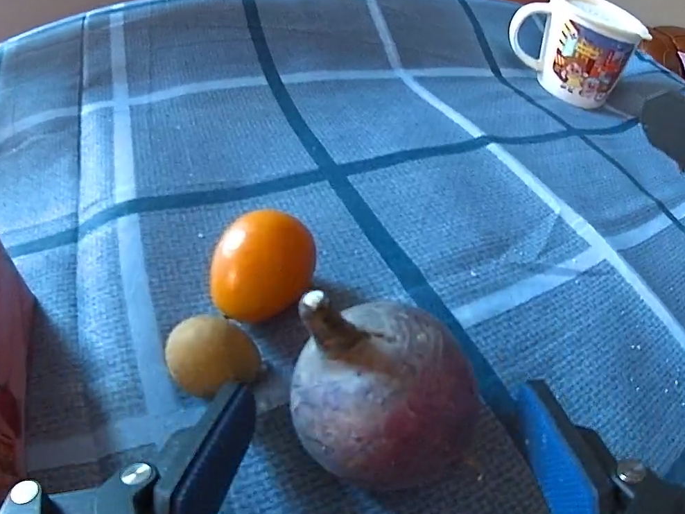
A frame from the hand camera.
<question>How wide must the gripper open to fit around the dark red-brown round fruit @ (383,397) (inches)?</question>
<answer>1.8 in</answer>
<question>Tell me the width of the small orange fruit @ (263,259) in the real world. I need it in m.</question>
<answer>0.034 m</answer>
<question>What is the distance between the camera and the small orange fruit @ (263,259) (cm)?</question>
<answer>13.1 cm</answer>
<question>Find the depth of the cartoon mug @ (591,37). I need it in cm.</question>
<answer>28.6 cm</answer>
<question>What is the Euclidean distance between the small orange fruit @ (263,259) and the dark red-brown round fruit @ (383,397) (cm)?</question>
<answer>6.4 cm</answer>
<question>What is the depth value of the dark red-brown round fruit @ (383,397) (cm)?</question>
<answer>9.1 cm</answer>
